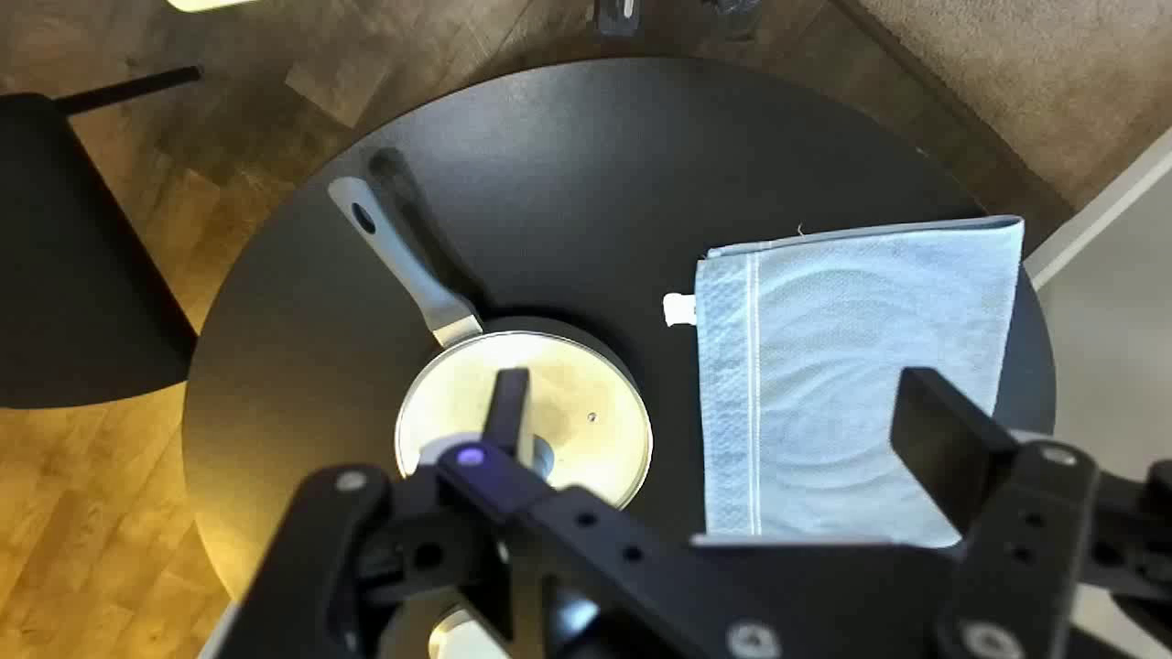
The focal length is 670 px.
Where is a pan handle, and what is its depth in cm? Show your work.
Location: (450, 317)
Edges: (344, 177), (465, 338)
Size in pixels = sqrt((465 - 344)**2 + (338 - 177)**2) = 201 px
Actual size ~ 19.1 cm
Distance from the camera = focal length * actual size / size in pixels = 670 * 19.1 / 201 = 63.7 cm
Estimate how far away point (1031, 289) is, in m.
0.71
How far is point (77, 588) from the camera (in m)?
1.95
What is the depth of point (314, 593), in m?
0.08
